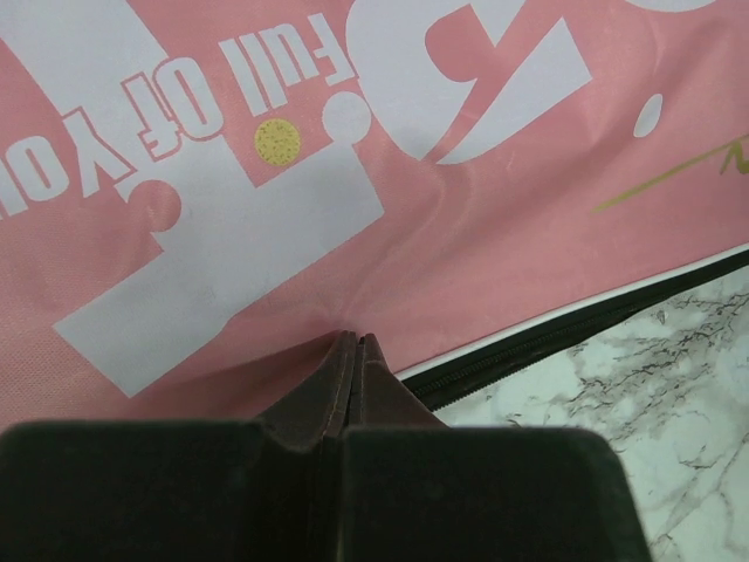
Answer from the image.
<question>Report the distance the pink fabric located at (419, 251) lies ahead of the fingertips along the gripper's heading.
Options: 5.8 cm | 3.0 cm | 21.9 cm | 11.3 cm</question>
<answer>3.0 cm</answer>
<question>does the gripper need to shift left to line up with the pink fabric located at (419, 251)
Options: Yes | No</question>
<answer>No</answer>
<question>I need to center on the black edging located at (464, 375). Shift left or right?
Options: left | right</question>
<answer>right</answer>
